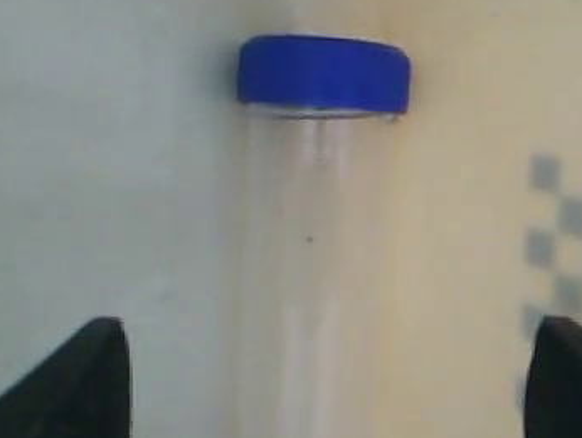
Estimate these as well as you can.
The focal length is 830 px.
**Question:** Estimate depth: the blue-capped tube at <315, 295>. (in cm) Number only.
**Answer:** 19.2

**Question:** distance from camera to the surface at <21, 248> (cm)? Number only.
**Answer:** 16.3

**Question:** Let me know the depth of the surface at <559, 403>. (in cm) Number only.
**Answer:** 10.5

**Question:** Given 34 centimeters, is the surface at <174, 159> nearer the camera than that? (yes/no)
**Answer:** yes

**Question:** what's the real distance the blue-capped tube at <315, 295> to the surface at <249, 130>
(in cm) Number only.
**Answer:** 4.1

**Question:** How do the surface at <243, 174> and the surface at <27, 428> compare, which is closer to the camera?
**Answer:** surface at <27, 428>

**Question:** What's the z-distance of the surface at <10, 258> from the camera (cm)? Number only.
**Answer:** 16.2

